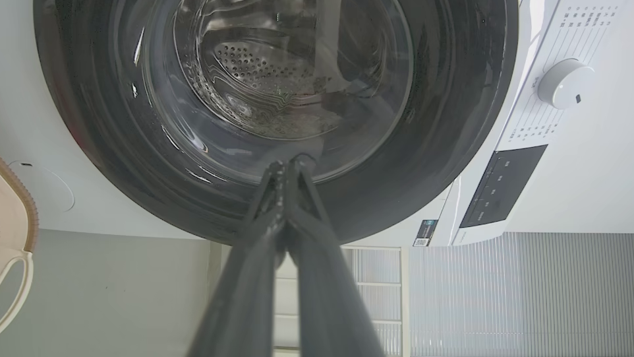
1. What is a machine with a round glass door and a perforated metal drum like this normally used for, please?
Washing clothes.
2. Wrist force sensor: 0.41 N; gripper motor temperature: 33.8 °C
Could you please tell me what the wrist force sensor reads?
The wrist force sensor reads 0.41 N.
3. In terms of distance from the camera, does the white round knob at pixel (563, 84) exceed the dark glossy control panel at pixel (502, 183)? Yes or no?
No.
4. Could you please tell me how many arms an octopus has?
Eight arms.
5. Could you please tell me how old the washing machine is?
Can't tell from the photo.
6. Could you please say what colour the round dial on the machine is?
The round dial is white.
